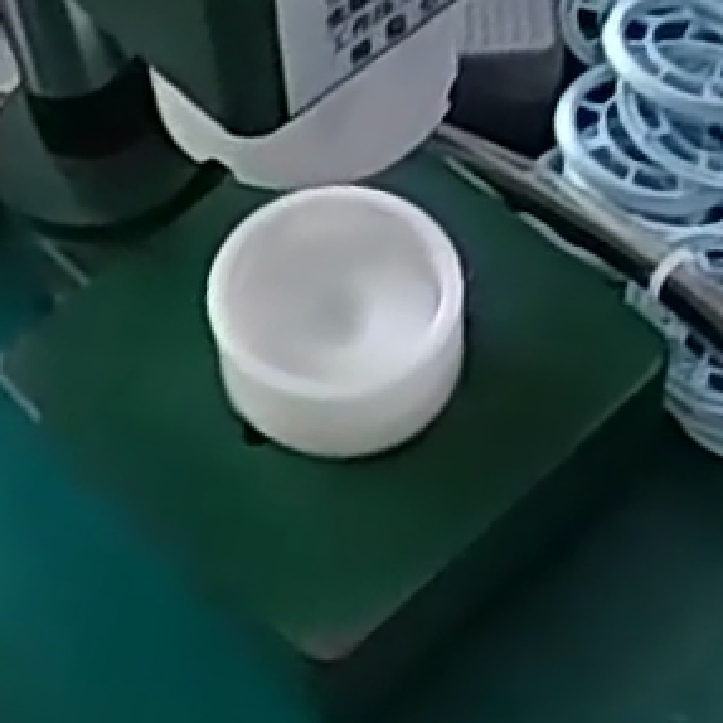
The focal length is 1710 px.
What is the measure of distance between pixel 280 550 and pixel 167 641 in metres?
0.04

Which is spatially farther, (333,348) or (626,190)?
(626,190)

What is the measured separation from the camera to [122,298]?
46.4 cm

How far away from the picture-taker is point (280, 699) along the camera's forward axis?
0.43 meters

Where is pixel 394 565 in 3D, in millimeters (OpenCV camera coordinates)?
(8, 48, 406)

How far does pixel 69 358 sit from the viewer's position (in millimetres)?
469

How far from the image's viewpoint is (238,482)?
1.417 ft

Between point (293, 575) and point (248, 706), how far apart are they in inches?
1.71

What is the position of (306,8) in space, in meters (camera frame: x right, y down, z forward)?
(-0.008, -0.051, 0.245)

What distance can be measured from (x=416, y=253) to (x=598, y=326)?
5.5cm

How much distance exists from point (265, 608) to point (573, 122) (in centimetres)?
18.8

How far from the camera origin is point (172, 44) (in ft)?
0.82

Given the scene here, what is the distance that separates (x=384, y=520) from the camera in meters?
0.41

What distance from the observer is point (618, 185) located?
491 mm

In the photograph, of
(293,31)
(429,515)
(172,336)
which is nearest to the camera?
(293,31)

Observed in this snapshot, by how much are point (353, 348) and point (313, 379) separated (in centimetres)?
2.4

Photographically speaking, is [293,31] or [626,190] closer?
[293,31]

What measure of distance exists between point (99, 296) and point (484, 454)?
0.12 metres

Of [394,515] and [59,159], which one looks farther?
[59,159]

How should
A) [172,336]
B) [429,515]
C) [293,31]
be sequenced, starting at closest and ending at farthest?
[293,31]
[429,515]
[172,336]

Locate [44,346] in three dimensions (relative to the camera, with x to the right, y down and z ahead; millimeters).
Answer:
(-88, -4, 474)

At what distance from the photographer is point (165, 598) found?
1.444 feet

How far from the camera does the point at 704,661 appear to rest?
1.497 ft
